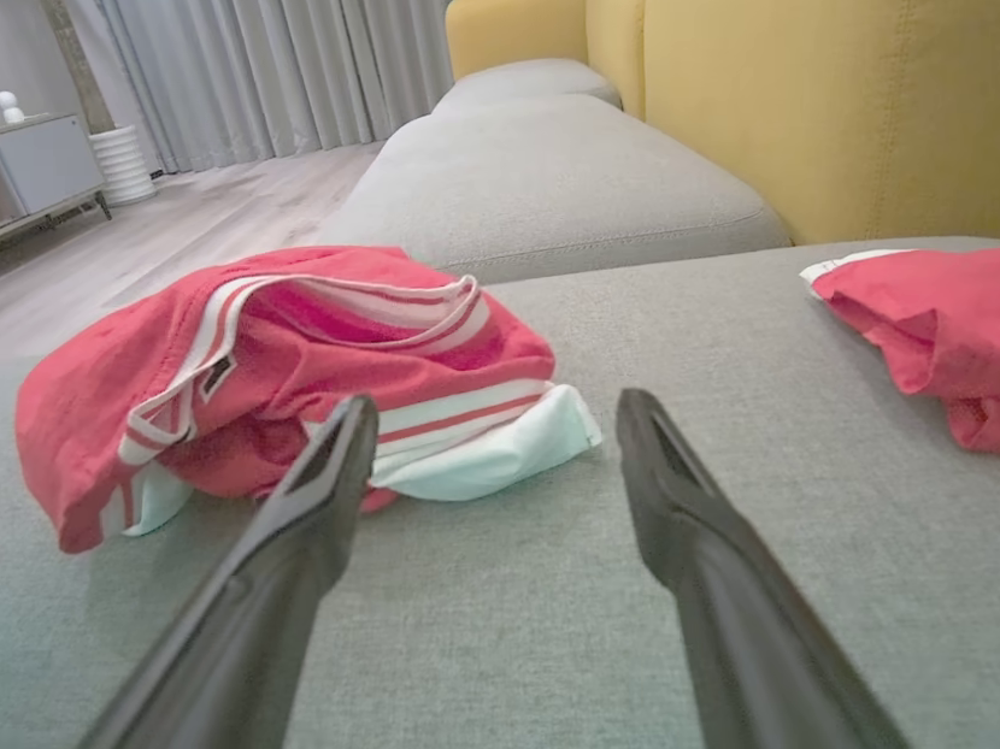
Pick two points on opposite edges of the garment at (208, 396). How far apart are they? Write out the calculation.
Physical span ≈ 20.8 cm
Edge pixels: (17, 422), (551, 350)
Apparent span = sqrt((551 - 17)^2 + (422 - 350)^2) = 539 px
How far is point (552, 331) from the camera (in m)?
0.35
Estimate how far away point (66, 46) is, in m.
2.71
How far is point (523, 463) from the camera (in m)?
0.22
